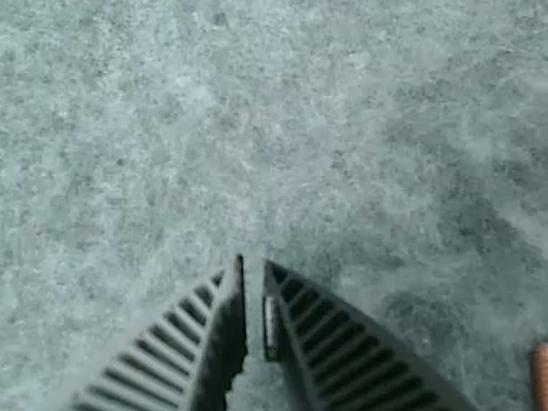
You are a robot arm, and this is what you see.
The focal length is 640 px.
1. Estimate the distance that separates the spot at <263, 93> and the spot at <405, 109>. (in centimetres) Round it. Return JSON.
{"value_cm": 4}
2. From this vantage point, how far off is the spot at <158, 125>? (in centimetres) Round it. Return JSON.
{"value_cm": 16}
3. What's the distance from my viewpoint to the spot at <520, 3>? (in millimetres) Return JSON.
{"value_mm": 175}
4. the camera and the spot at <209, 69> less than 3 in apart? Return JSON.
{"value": false}
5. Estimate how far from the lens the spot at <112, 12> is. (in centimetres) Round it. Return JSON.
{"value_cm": 18}
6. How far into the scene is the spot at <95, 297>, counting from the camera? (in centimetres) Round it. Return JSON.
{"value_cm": 15}
